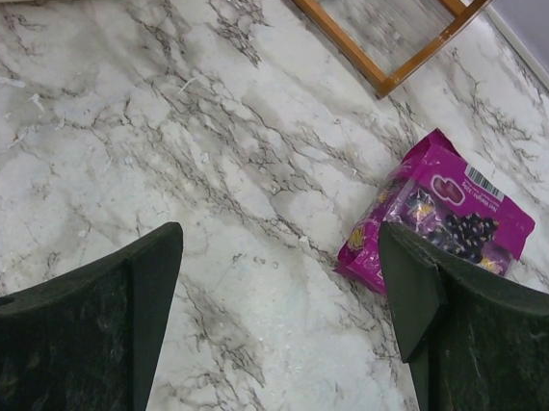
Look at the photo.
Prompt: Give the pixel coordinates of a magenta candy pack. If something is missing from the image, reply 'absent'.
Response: (440, 210)

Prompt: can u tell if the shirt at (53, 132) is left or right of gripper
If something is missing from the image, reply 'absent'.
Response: absent

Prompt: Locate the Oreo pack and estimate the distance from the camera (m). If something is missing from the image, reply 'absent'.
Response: absent

